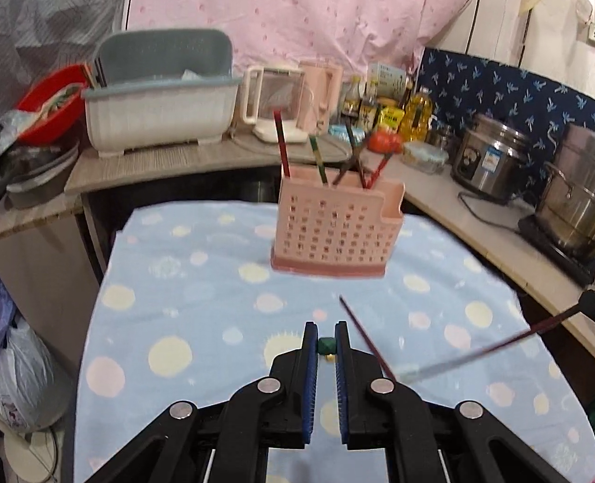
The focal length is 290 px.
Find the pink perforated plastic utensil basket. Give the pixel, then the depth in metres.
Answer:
(337, 234), 0.400 metres

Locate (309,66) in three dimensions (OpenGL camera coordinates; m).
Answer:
(0.025, 0.554, -0.788)

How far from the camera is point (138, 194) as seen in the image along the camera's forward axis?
59.4 centimetres

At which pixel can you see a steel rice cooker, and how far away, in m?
(489, 157), 0.726 m

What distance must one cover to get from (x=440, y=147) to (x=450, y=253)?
0.676m

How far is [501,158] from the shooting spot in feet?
2.307

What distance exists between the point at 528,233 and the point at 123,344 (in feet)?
2.896

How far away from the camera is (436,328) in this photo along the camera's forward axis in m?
0.366

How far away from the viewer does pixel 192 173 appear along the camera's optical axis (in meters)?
0.629

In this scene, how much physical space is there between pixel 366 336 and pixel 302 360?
10.93 inches

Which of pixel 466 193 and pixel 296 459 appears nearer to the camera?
pixel 296 459

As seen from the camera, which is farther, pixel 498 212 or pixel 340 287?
pixel 498 212

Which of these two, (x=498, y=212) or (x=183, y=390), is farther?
(x=498, y=212)

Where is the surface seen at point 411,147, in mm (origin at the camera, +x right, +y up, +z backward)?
(374, 321, -874)

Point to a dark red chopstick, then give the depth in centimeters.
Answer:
(475, 351), 33.2 centimeters

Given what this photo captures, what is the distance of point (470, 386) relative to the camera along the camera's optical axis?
282mm

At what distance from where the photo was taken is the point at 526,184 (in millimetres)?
871

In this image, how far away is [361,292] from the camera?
413 millimetres

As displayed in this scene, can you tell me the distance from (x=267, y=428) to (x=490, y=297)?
515 millimetres

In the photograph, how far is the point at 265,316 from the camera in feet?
1.159
